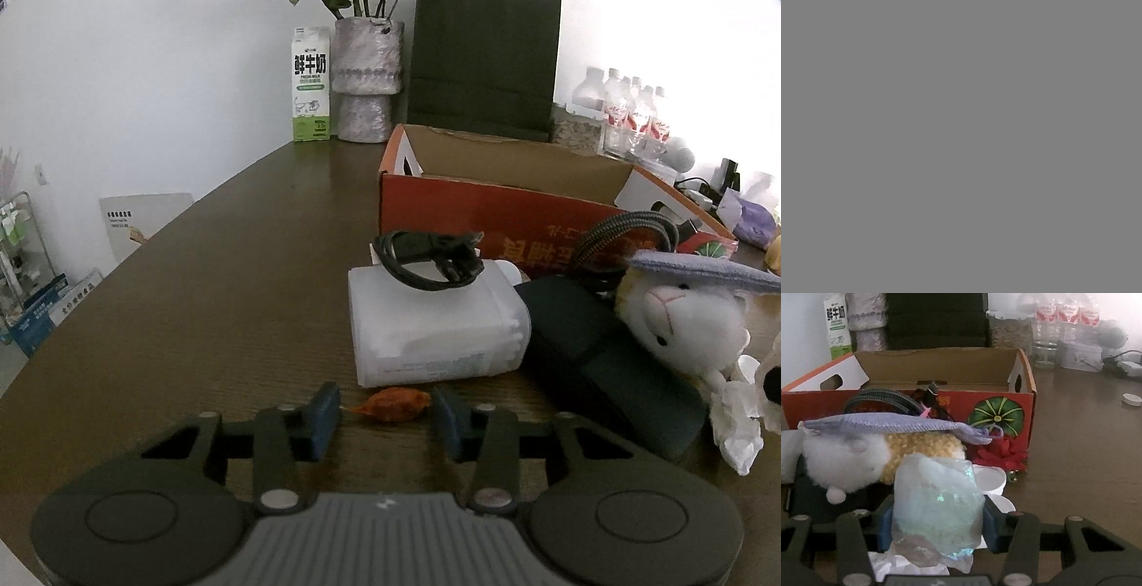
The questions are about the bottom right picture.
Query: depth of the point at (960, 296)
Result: The depth is 601 millimetres.
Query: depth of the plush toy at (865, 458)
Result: The depth is 187 millimetres.
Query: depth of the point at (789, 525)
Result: The depth is 74 millimetres.
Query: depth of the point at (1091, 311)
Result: The depth is 612 millimetres.
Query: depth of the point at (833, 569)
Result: The depth is 172 millimetres.
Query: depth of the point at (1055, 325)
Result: The depth is 638 millimetres.
